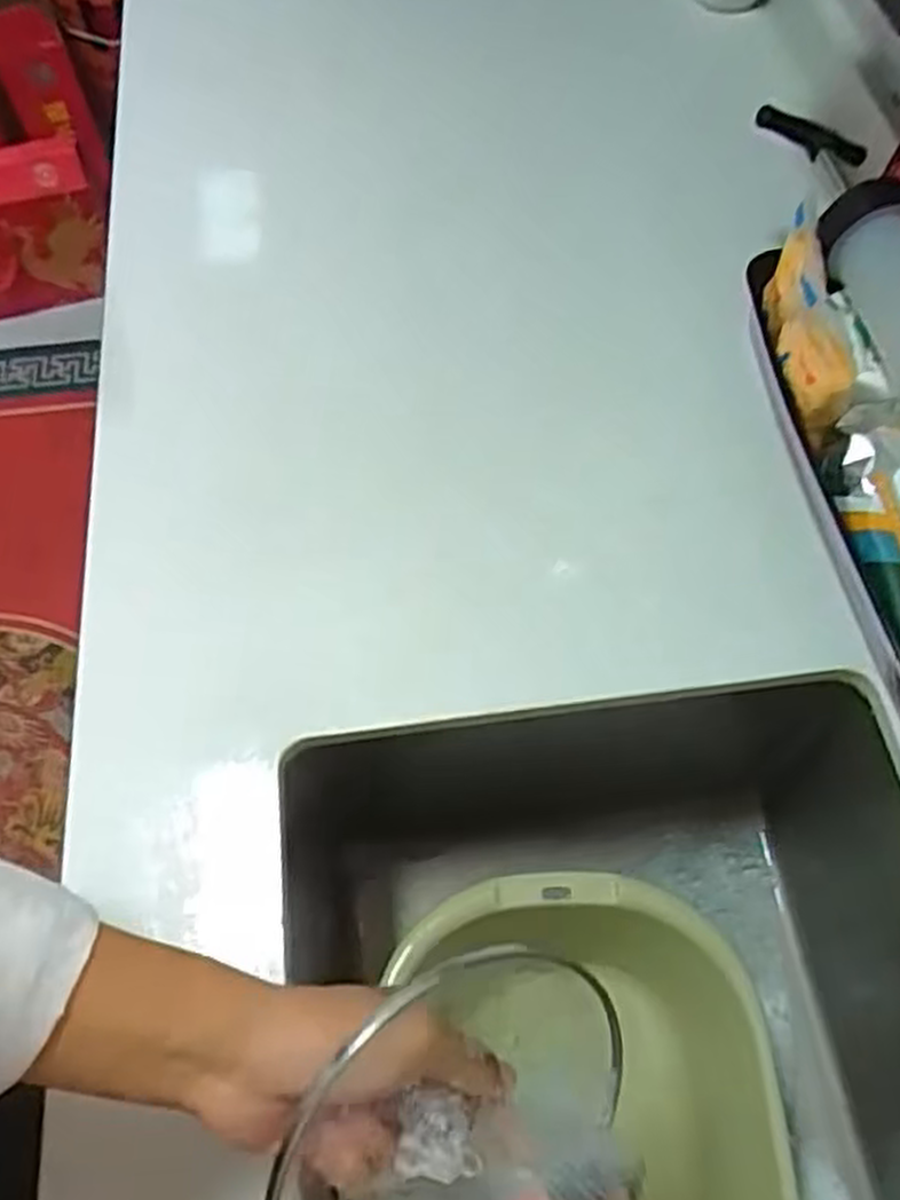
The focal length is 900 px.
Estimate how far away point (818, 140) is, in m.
0.626
